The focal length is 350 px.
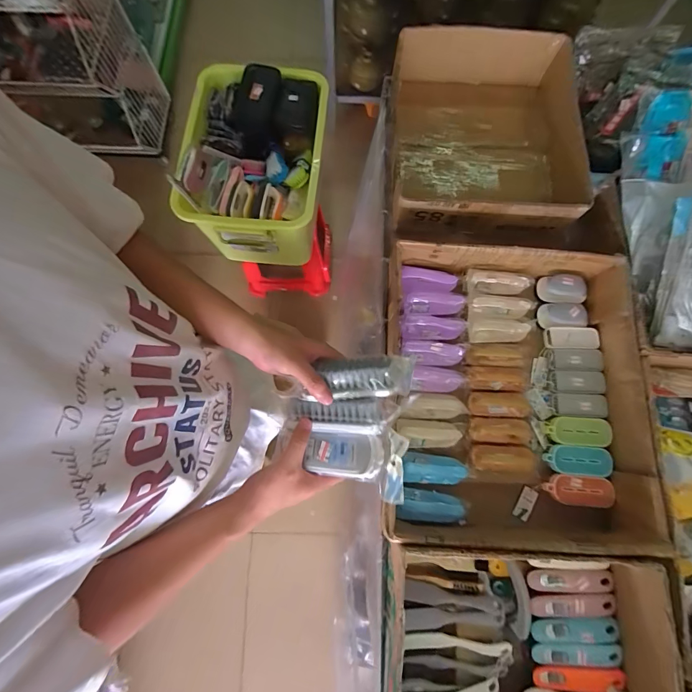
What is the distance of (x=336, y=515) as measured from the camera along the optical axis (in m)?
1.431

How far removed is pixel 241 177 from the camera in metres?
0.989

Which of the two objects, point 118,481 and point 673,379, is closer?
point 118,481

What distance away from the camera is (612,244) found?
0.788 m

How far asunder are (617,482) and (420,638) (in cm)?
49.5

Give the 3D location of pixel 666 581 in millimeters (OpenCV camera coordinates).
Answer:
(532, 391, 587)

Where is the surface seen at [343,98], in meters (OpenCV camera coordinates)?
(-0.011, -1.208, 1.723)

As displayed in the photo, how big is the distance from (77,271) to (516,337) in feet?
2.573

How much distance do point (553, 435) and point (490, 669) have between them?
1.472 feet

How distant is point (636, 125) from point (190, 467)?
1095 millimetres

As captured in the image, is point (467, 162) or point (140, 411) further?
point (467, 162)

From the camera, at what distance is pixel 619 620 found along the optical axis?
0.662m

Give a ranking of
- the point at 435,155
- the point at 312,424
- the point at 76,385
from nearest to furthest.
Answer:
the point at 76,385, the point at 312,424, the point at 435,155

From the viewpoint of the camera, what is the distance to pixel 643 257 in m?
0.763

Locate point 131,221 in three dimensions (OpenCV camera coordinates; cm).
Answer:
(-25.3, -14.7, 41.8)

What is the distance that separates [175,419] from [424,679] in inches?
25.74

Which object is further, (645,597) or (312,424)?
(645,597)

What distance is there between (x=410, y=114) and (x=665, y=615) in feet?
4.021

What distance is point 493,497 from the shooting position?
0.765 meters

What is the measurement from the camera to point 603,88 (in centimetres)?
88.7

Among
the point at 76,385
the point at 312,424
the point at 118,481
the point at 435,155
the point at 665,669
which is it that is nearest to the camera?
the point at 76,385

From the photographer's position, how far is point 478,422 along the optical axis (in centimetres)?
75.9

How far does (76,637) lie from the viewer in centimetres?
33.0
